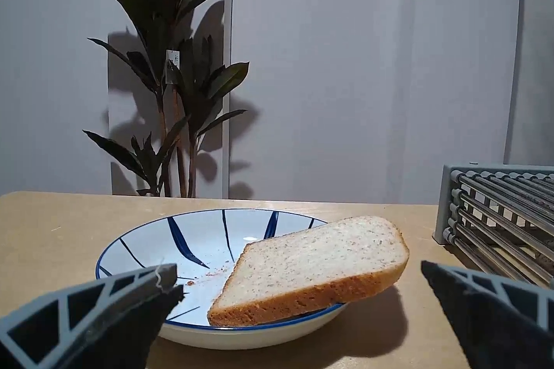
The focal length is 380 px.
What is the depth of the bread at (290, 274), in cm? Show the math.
True span ≈ 13.2 cm
Edges: (221, 293), (405, 245)
Span in the image = sqrt((405 - 221)^2 + (293 - 245)^2) = 190 px
Distance = focal length * true span / span in the image = 380 * 13.2 / 190 = 26.4 cm
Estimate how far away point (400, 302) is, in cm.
29.1
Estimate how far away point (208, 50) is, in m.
1.489
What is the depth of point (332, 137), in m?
1.825
